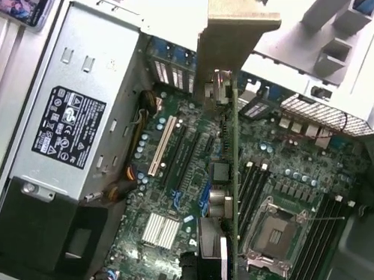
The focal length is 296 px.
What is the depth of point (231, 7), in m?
0.09
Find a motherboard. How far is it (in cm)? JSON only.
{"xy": [286, 189], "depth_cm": 41.9}
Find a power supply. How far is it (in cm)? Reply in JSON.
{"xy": [69, 129], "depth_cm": 26.6}
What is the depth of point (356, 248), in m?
0.39
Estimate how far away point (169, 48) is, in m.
0.30
